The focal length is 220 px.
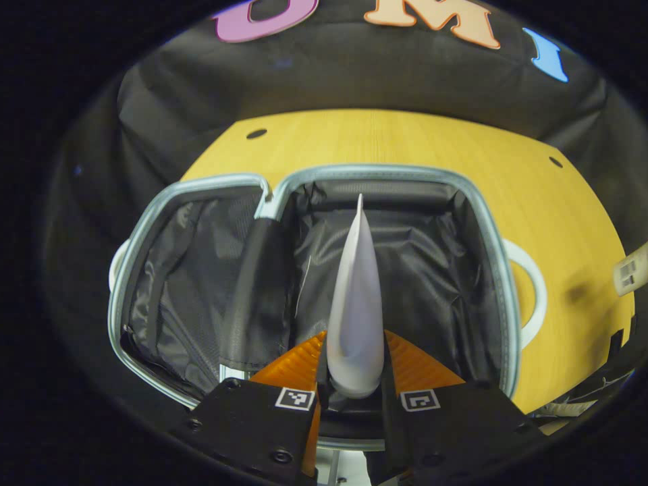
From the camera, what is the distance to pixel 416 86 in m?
0.37

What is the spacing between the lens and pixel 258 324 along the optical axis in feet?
0.52

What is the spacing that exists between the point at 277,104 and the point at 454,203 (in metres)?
0.56

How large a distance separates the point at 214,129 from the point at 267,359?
2.417 ft

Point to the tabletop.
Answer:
(399, 138)

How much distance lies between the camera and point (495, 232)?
15.3 centimetres

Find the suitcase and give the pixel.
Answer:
(150, 223)

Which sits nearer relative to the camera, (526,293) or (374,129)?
(526,293)

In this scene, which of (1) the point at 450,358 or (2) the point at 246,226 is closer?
(1) the point at 450,358

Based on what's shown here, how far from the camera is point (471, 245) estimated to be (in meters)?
0.19

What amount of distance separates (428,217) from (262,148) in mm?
371

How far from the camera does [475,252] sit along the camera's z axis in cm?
17.8

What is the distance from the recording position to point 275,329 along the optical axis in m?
0.17

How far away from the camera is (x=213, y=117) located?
509 mm

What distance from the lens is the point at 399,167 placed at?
215 mm

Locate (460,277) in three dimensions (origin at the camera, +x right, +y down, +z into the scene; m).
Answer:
(0.143, 0.041, 0.192)

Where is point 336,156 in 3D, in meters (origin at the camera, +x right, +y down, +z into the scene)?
(0.018, -0.178, 0.365)

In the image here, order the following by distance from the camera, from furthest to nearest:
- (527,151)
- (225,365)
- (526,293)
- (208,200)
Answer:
(527,151) → (208,200) → (526,293) → (225,365)

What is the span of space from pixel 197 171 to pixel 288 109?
0.31 meters
